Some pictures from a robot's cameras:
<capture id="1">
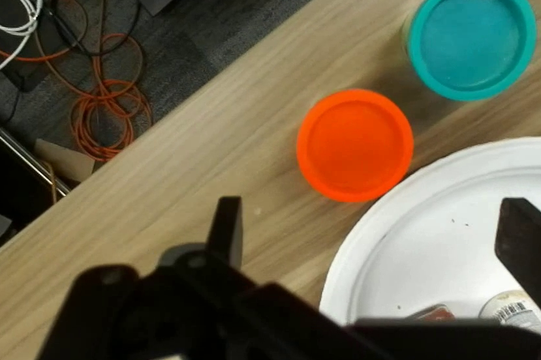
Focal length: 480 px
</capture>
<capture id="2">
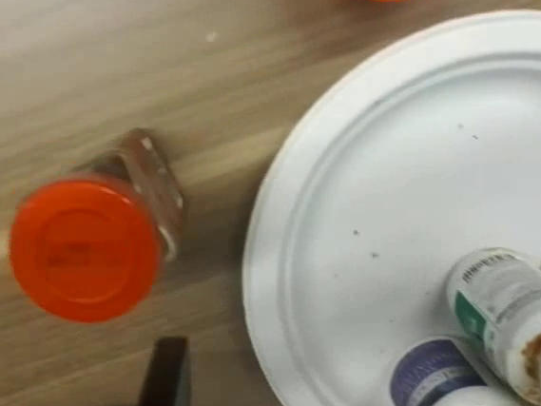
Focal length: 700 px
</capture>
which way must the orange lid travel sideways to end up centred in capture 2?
right
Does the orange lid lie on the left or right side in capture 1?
right
